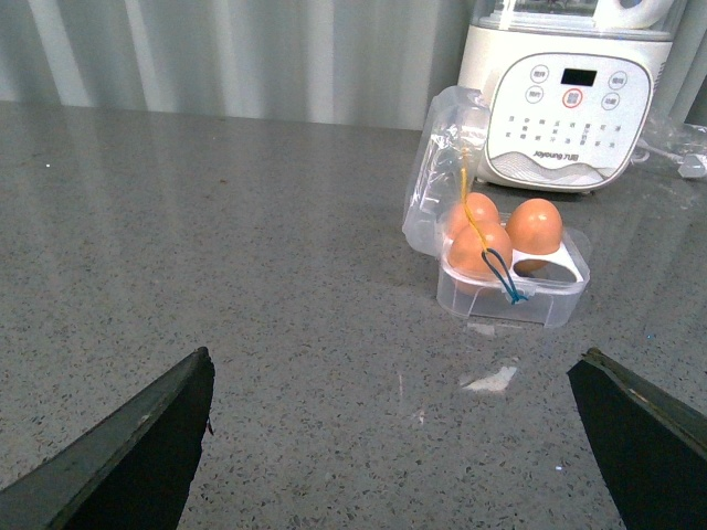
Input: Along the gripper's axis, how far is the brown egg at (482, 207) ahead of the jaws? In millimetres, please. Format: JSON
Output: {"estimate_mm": 233}
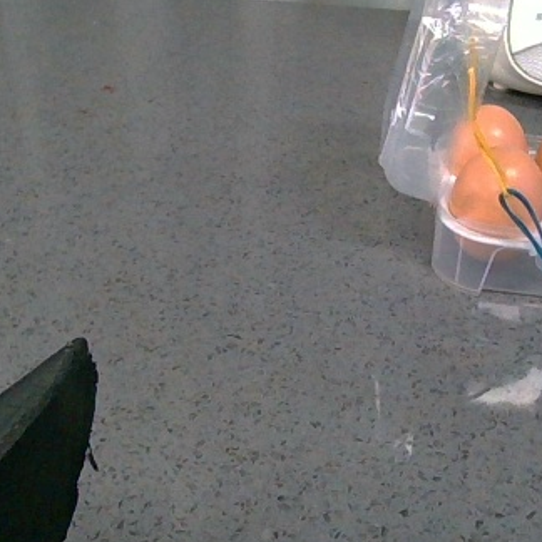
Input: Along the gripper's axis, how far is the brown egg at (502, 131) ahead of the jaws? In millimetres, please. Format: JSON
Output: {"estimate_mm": 229}
